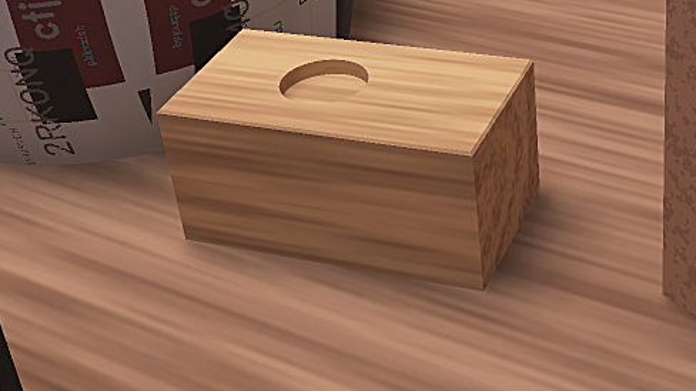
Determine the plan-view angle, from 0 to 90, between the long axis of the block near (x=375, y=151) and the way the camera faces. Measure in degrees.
61 deg.
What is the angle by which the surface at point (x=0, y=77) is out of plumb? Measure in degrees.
5 deg.
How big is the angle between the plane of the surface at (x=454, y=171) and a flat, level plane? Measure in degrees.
90 deg.
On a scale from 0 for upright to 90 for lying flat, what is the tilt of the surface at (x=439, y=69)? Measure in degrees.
90 deg.
